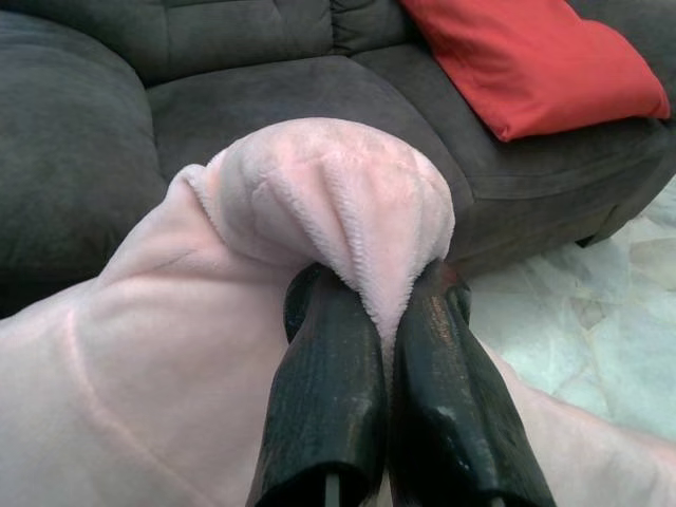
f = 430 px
Camera distance of the point at (104, 192)?

From the lens, the point at (104, 192) is about 18.3 in away.

Could you work out the distance between the point at (196, 222) and the point at (340, 143)?

distance from the point at (196, 222) to the point at (340, 143) is roughly 2.2 in

please estimate depth for the point at (119, 226)

From the viewpoint of this photo, the point at (119, 226) is 18.3 in away.

From where the camera sits, does the point at (390, 344) lie nearer than the point at (14, 445)?

Yep

How much distance separates the camera from the point at (340, 143)?

Along the camera's viewing axis, the point at (340, 143) is 3.3 in out.

What's the camera's distance to the point at (252, 292)?

The z-distance from the camera to the point at (252, 292) is 4.5 in.

